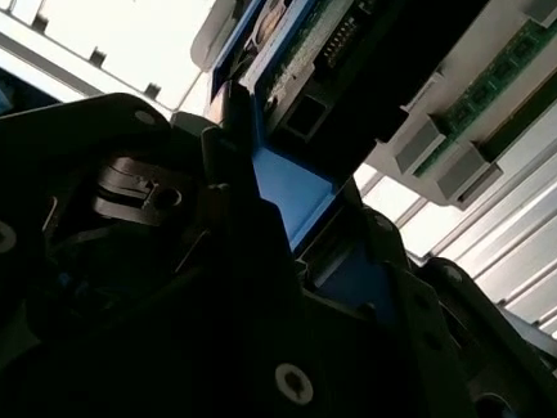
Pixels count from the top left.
In three-dimensional space, how far apart are pixel 210,172 and pixel 341,64? Answer in a sentence.
Taking depth into account, pixel 210,172 and pixel 341,64 are 4.1 centimeters apart.

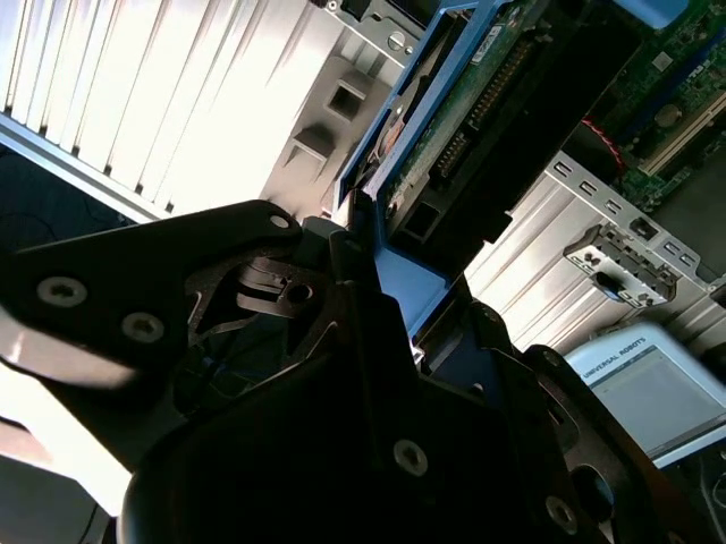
In three-dimensional space, how far apart are pixel 26,143 and pixel 380,20? Answer in a sentence.
Taking depth into account, pixel 26,143 and pixel 380,20 are 46.8 centimeters apart.

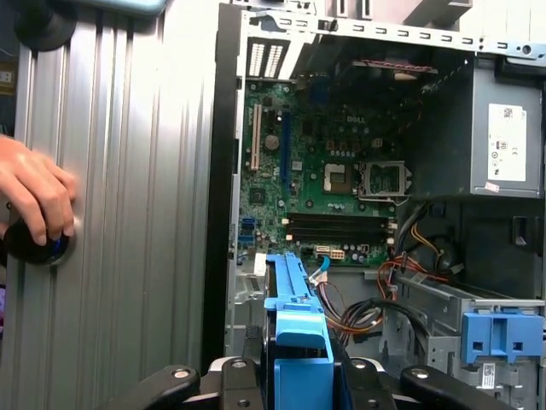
In three-dimensional space, how far apart are pixel 229,371 and pixel 485,26? Answer in a sentence.
Taking depth into account, pixel 229,371 and pixel 485,26 are 63.2 centimeters apart.

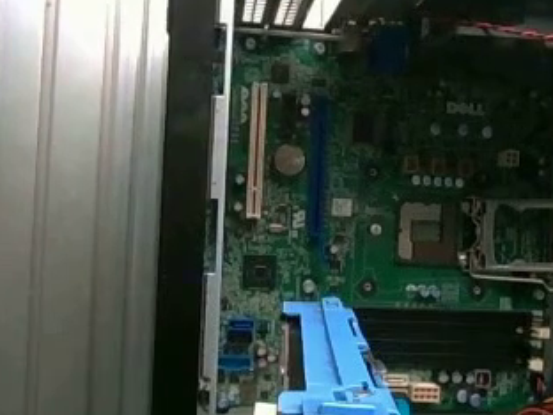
In three-dimensional space, how far apart are pixel 55,117 and pixel 103,266? Answer in a sentence.
Taking depth into account, pixel 55,117 and pixel 103,266 are 10.2 centimeters apart.

